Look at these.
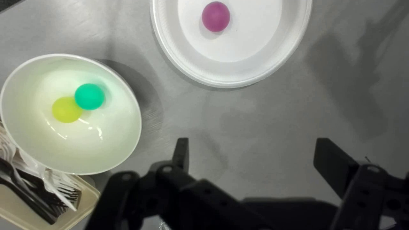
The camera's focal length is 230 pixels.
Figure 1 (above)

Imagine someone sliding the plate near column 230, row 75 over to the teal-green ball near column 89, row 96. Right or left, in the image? Left.
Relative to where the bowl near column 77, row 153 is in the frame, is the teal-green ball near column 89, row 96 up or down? Up.
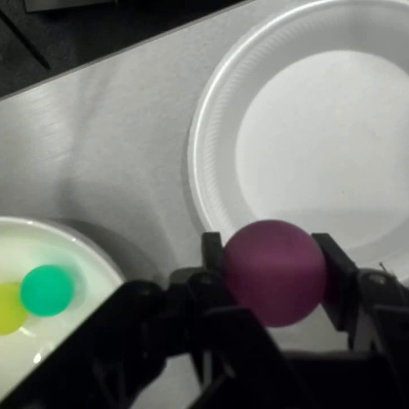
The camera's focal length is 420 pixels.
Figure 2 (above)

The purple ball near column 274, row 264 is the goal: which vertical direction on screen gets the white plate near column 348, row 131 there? Down.
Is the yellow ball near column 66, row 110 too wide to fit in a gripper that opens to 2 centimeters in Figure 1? Yep.
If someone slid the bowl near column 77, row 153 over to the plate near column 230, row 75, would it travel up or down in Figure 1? Up.
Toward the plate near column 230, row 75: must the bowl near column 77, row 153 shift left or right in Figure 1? Right.
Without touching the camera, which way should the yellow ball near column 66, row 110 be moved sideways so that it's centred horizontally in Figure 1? Right.
